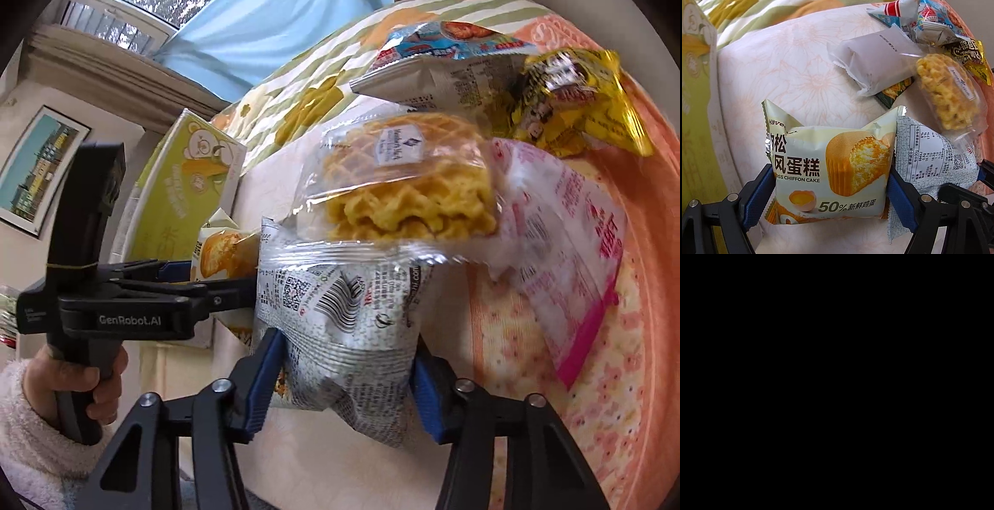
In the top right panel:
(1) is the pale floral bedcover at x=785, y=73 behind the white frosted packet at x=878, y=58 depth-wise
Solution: yes
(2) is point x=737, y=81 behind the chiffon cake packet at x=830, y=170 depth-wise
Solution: yes
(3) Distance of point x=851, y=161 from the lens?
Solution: about 9.7 cm
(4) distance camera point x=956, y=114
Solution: about 12.1 cm
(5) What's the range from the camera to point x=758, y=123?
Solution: about 17.8 cm
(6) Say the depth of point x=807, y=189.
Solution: about 9.6 cm
